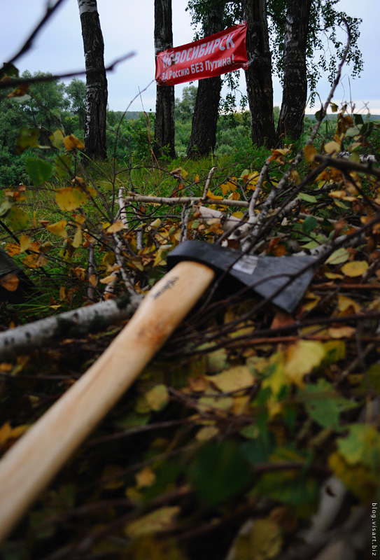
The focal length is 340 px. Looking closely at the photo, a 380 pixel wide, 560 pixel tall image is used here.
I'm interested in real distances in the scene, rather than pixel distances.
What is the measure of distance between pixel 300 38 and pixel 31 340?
22.0 ft

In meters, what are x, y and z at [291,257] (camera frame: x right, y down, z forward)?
(0.34, -0.07, 1.14)

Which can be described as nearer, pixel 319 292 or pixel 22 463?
pixel 22 463

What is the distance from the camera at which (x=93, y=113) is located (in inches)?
283

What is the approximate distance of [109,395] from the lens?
0.71 metres

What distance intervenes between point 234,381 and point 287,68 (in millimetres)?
6263

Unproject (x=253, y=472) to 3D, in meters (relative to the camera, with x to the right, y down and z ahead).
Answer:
(0.11, 0.32, 0.57)

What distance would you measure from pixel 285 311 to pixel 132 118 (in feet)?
24.4

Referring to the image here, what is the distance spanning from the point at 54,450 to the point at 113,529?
6.4 inches

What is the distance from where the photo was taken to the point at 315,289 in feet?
3.60

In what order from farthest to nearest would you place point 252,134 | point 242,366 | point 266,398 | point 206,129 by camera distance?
point 206,129 > point 252,134 > point 242,366 > point 266,398

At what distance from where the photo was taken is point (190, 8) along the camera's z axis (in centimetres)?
1390

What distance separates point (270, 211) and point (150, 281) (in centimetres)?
73

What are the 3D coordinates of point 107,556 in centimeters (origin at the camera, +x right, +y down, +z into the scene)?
(-14, 46, 56)

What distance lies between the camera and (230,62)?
18.3 ft

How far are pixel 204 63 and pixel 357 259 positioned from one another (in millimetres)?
6043

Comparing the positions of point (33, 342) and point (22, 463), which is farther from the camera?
point (33, 342)

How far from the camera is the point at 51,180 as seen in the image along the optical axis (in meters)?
7.75

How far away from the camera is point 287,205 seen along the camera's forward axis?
152 centimetres

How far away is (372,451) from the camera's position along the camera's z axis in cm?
52

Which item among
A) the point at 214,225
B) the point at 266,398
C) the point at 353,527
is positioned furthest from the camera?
the point at 214,225

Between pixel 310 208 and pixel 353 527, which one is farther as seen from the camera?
pixel 310 208

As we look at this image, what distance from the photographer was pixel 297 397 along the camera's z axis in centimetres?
66
